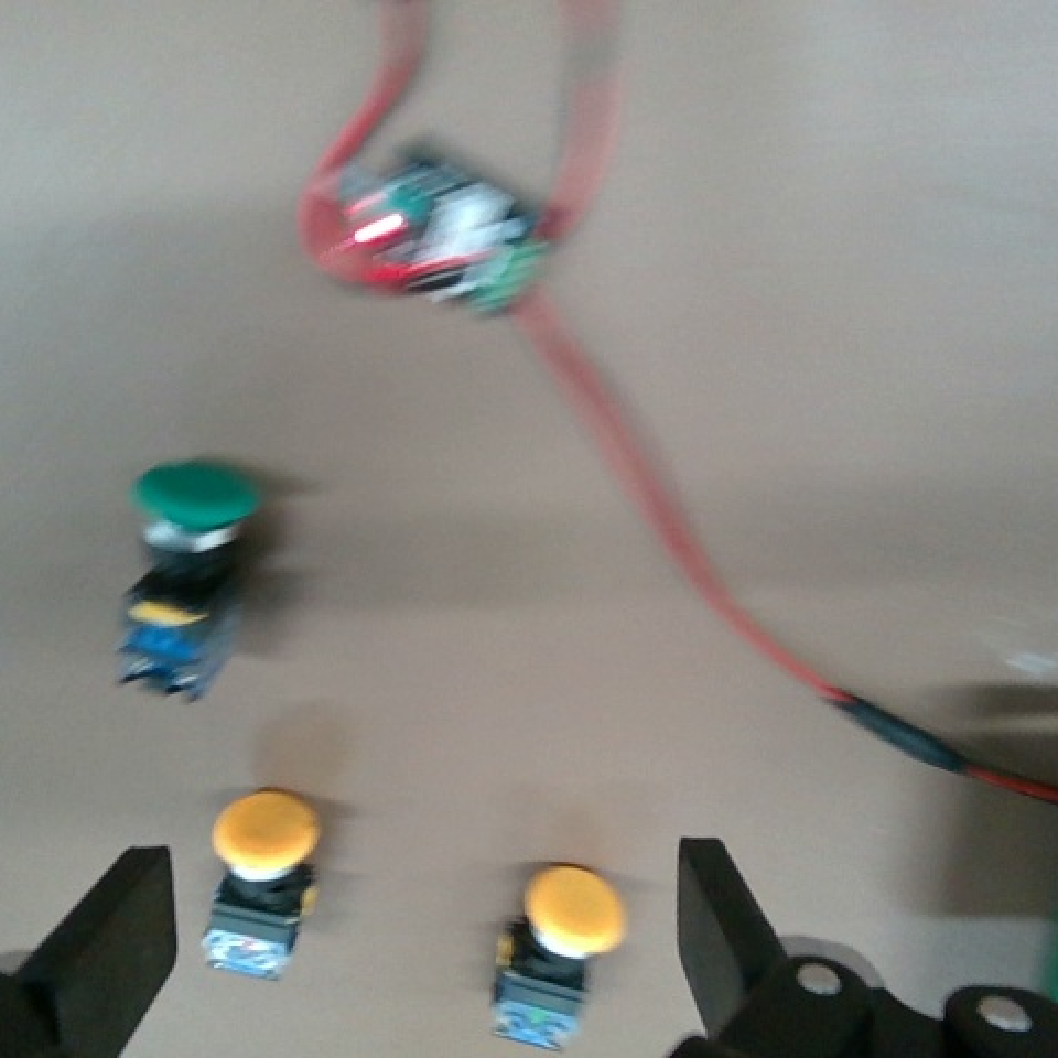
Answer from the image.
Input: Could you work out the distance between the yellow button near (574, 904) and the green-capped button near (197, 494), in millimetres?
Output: about 219 mm
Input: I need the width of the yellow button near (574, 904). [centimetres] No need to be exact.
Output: about 4 cm
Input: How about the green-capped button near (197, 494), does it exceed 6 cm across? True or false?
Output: false
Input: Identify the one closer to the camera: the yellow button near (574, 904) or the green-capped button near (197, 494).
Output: the green-capped button
